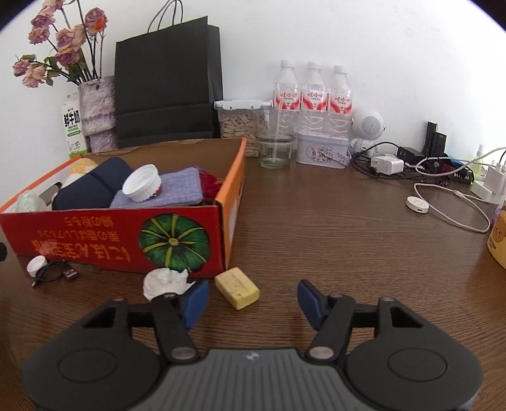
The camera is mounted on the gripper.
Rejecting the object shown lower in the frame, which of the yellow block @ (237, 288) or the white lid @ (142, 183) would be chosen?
the white lid
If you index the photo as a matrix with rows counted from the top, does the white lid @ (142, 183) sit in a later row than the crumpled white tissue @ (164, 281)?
no
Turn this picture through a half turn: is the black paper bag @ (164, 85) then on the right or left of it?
right
